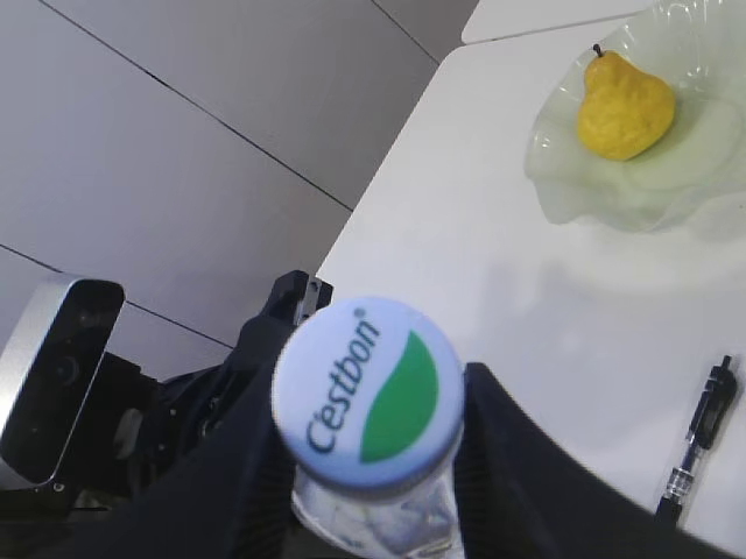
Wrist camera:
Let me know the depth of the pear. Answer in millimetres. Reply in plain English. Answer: Maybe 456 mm.
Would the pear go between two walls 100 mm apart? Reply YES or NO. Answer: YES.
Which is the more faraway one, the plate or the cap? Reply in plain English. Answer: The plate.
